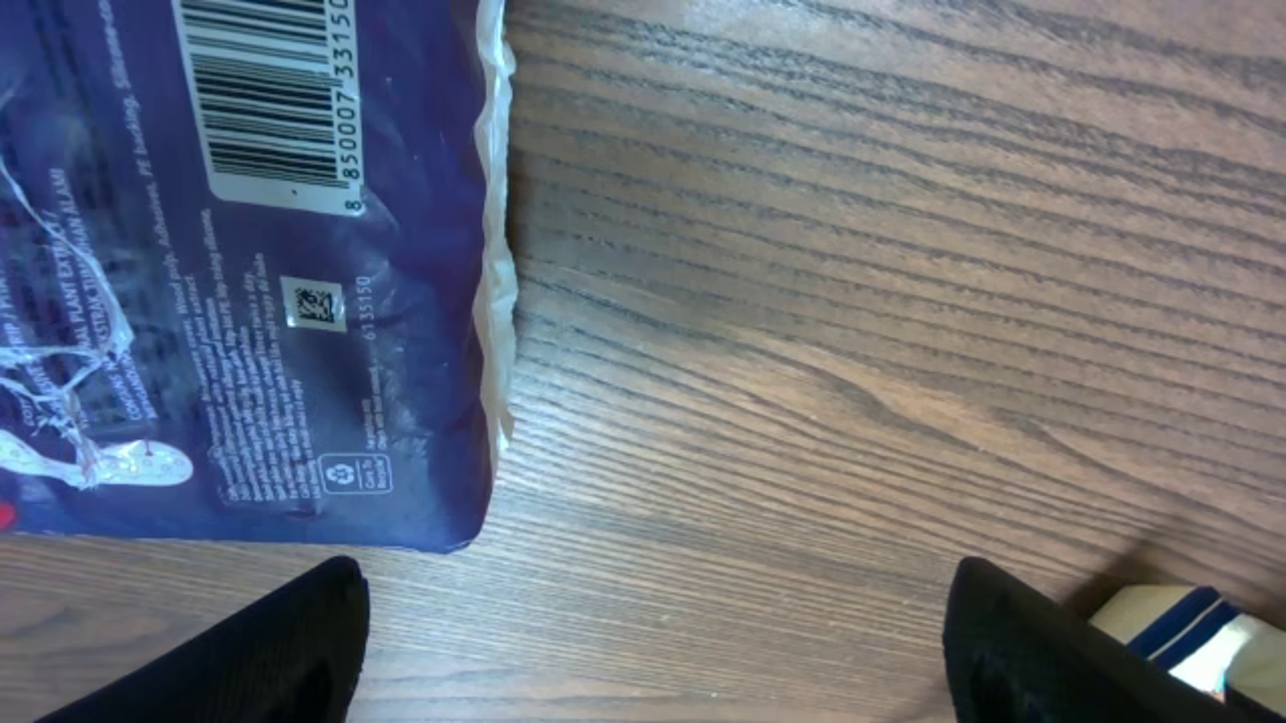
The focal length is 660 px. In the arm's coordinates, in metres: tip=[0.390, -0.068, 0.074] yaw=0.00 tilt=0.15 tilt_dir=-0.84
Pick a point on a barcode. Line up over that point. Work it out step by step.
Barcode: pixel (270, 49)
Going straight down, the gripper lands at: (610, 321)
Error right in the picture ≈ -0.040 m
Error up in the picture ≈ 0.070 m
Picture right, in the arm's axes = (cos(yaw), sin(yaw)) = (cos(0.00), sin(0.00)) = (1.000, 0.000)
Picture up, in the arm's axes = (-sin(yaw), cos(yaw)) = (0.000, 1.000)
Move = error right × picture right + error up × picture up = -0.040 × (1.000, 0.000) + 0.070 × (0.000, 1.000) = (-0.040, 0.070) m
Target = tip + move = (0.390, -0.068) + (-0.040, 0.070) = (0.350, 0.002) m
Distance to move = √((-0.040)² + 0.070²) = 0.081 m
Lined up to begin with (within 0.02 m)? 0.081 ≥ 0.02, so no
